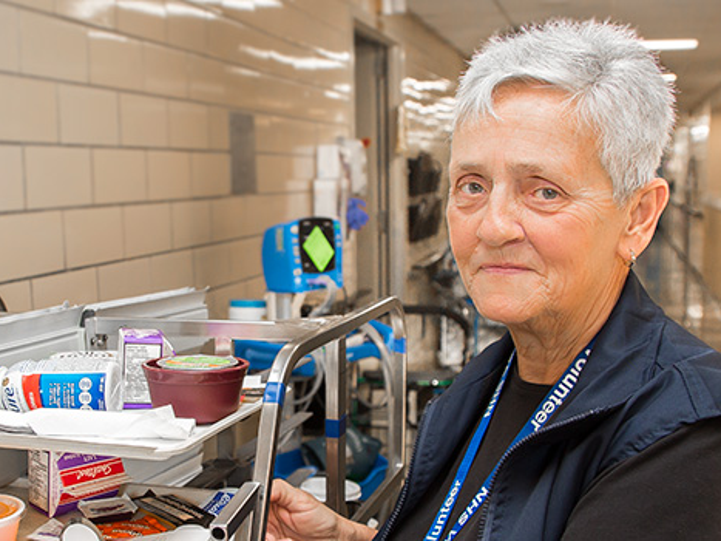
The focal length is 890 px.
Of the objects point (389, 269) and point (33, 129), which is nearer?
point (33, 129)

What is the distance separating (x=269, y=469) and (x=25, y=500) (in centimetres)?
51

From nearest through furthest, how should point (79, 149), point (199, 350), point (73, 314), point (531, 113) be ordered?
point (531, 113), point (73, 314), point (199, 350), point (79, 149)

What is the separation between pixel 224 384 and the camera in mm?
1223

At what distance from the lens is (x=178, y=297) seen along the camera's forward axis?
1.75 meters

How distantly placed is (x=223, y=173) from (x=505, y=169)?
8.85ft

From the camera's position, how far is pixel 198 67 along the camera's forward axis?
3.47 metres

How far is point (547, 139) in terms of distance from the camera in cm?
113

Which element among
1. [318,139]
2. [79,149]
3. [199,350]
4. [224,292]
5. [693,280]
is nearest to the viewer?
[199,350]

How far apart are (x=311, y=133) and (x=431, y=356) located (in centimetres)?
300

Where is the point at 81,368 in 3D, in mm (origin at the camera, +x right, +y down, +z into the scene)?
(-406, 143, 1264)

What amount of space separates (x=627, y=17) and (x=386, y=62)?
2.12 meters

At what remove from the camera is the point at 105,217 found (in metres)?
2.84

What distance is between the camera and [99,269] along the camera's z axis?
2807mm

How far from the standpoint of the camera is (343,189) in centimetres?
503

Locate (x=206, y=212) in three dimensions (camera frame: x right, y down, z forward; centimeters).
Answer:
(-63, -23, 358)

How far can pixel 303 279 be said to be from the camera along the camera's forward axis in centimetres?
287

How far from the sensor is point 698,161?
16.9m

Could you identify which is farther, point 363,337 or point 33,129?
point 363,337

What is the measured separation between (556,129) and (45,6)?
1.86 m

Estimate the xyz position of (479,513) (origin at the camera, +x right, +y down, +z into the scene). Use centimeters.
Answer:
(15, 31, 115)

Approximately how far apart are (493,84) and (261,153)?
9.94 feet

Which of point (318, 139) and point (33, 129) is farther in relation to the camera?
point (318, 139)
